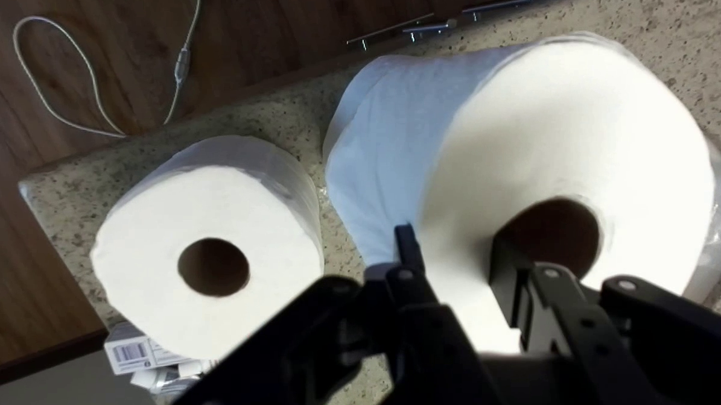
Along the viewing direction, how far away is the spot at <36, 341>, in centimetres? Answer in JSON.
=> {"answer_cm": 136.8}
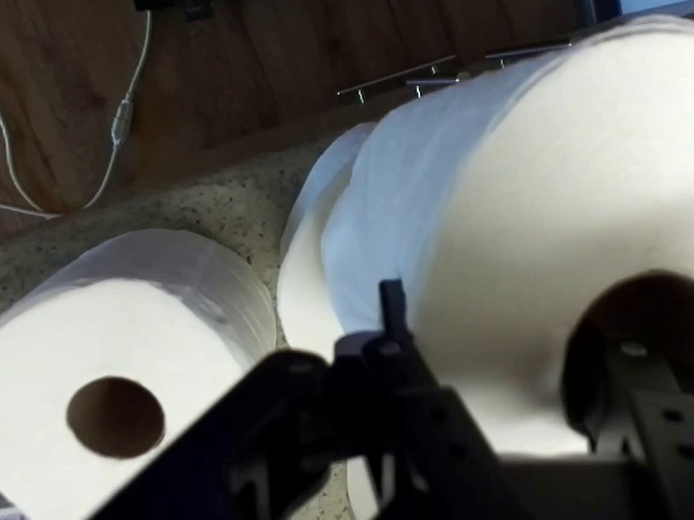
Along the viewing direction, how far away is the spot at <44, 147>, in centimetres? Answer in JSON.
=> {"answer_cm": 119.4}
